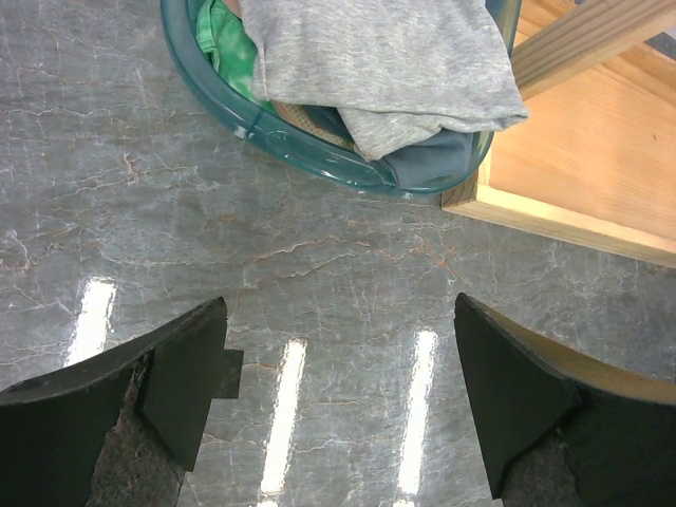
Prompt: How far off is the spot at pixel (501,192) from whoever took this picture?
Response: 367 millimeters.

Prompt: ok so the spot at pixel (410,212) and the spot at pixel (259,172), which one is further away from the camera in this shot
Response: The spot at pixel (410,212).

Prompt: Camera distance of the spot at pixel (379,225)?
Response: 374 millimeters.

Prompt: How far away from the viewer does the spot at pixel (597,320) sit?
Response: 479 millimeters.

